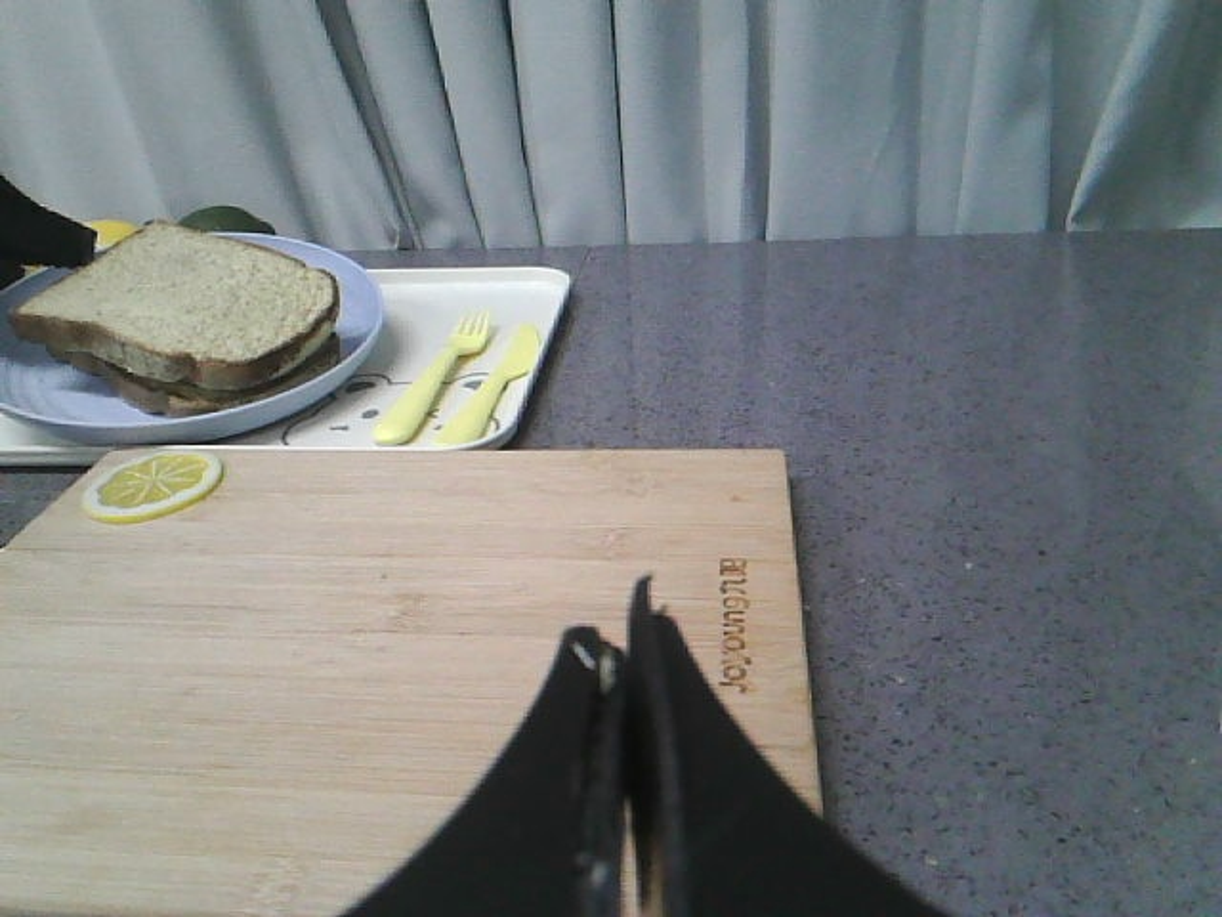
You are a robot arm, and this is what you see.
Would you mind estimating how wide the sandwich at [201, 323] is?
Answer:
16.7 cm
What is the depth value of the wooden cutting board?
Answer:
Somewhere near 31.9 cm.
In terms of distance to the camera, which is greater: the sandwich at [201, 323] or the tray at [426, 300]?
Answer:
That would be the tray.
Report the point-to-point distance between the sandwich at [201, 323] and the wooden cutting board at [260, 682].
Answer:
roughly 24.5 cm
